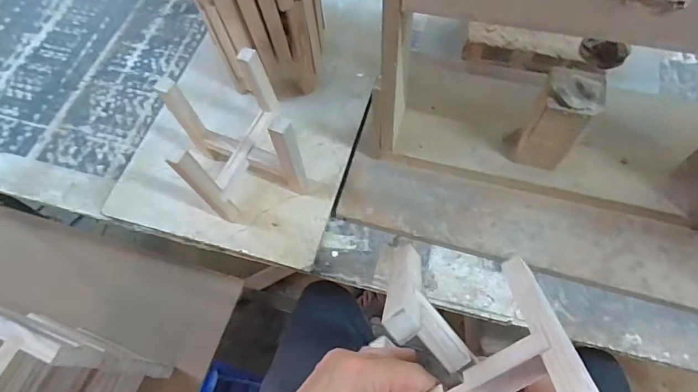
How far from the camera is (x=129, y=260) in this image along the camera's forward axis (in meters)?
0.756

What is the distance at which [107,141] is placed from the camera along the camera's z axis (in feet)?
2.055

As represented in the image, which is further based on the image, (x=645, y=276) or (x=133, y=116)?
(x=133, y=116)

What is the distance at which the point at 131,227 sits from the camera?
56.3cm

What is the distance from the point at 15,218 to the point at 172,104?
0.560 meters

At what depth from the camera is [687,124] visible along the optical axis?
0.582m

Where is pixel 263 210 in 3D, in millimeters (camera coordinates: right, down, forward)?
(-112, 18, 552)

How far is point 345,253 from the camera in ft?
1.751

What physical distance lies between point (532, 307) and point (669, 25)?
0.745ft

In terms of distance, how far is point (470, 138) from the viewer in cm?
55.4

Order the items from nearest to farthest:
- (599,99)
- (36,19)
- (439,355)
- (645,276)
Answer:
(439,355) → (599,99) → (645,276) → (36,19)

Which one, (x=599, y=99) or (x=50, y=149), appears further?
(x=50, y=149)

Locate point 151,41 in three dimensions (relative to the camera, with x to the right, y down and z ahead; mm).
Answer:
(-331, -260, 709)

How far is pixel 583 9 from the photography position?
1.025ft

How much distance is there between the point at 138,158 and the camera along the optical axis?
599mm

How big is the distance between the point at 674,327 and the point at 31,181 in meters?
0.839

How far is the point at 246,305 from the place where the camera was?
3.756 feet

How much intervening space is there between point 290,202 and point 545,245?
1.054 ft

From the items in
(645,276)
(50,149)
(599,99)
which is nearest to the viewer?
(599,99)

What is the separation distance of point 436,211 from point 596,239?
0.191 metres

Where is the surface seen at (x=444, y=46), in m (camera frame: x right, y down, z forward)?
(0.152, -0.237, 0.668)

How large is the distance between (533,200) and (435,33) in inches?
12.81

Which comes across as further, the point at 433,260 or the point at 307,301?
the point at 307,301
